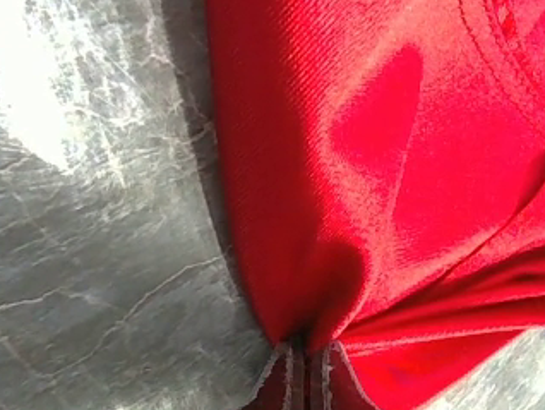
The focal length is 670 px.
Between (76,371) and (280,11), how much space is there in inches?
2.71

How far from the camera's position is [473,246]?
0.173 meters

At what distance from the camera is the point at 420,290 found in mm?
165

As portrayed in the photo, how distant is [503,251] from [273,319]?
8.0 cm

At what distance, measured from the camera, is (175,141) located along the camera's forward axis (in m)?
0.113

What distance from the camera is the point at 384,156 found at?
0.135 m

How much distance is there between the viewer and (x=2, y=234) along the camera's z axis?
0.100 m

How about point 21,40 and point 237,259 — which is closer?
point 21,40

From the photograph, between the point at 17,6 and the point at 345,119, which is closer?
the point at 17,6

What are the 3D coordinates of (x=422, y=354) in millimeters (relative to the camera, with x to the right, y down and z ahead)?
(40, 39, 173)

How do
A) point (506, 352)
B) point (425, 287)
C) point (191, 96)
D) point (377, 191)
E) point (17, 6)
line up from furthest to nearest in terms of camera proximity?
point (506, 352) > point (425, 287) > point (377, 191) > point (191, 96) > point (17, 6)

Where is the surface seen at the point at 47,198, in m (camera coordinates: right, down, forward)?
(-0.033, -0.001, 0.102)

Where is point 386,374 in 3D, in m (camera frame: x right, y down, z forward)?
(0.029, 0.043, 0.167)

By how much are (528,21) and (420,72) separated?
39mm

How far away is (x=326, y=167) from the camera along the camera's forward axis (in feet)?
0.395

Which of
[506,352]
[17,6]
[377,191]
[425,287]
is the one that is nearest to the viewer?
[17,6]

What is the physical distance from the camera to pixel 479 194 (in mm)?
169

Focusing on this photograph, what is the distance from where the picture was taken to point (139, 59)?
0.104 meters

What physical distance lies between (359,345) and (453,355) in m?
0.039

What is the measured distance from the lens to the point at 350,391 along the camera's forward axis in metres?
0.106

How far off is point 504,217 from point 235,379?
8.7 cm

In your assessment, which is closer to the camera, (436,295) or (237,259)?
(237,259)

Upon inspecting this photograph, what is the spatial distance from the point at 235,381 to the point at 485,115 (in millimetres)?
86
